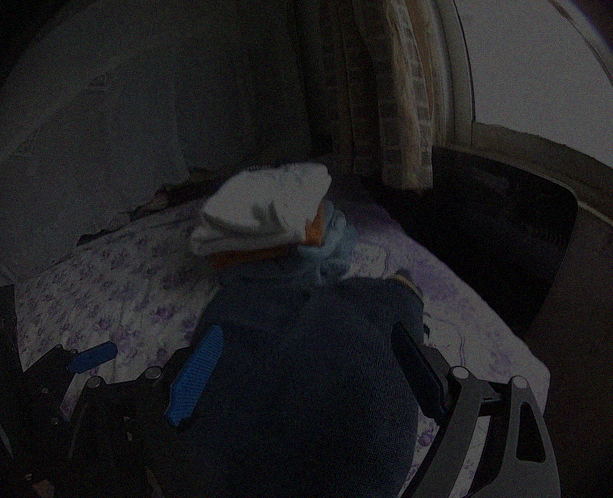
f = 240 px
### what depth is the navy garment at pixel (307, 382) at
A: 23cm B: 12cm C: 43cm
B

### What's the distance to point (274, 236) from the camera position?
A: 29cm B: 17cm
A

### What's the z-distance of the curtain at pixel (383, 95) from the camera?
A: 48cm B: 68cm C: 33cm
C

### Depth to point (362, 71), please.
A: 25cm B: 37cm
B

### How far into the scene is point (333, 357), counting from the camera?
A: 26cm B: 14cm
B

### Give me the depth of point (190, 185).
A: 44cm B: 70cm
B

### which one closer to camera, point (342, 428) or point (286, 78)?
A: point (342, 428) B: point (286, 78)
A

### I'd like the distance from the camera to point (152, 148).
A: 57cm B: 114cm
A

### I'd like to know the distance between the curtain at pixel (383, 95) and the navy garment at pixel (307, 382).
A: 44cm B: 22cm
A

